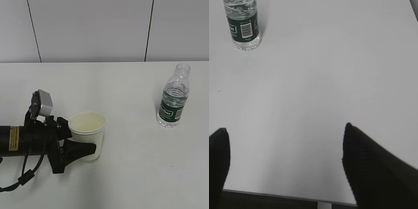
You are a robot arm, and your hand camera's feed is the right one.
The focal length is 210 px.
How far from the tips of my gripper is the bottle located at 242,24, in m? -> 0.332m
